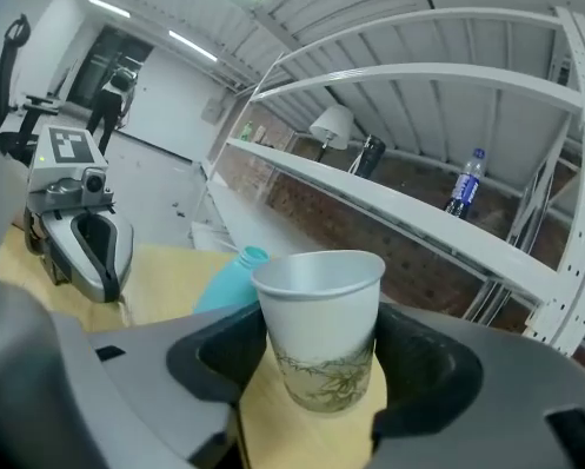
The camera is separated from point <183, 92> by 372.8 cm.
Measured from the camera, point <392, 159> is 96.1 cm away.
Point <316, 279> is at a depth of 10.9 cm.
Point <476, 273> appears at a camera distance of 51.0 cm.
